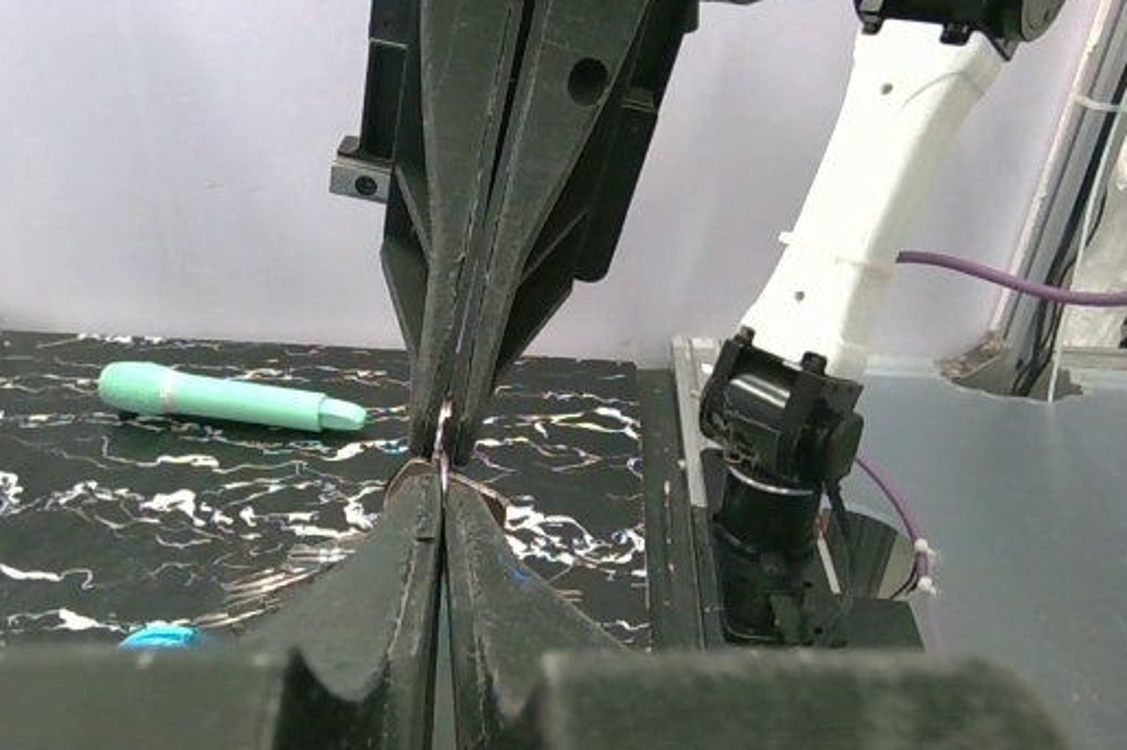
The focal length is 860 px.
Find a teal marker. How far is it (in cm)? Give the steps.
Position in the image: (150, 389)
Edges: (99, 384), (363, 409)
Size in pixels = √((363 − 99)² + (409 − 384)²) = 265 px
True size ≈ 23.2 cm
Depth = focal length × true size ÷ size in pixels = 860 × 23.2 ÷ 265 = 75.3 cm
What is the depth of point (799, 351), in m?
0.497
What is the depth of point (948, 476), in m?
0.657
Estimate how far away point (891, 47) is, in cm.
46.2
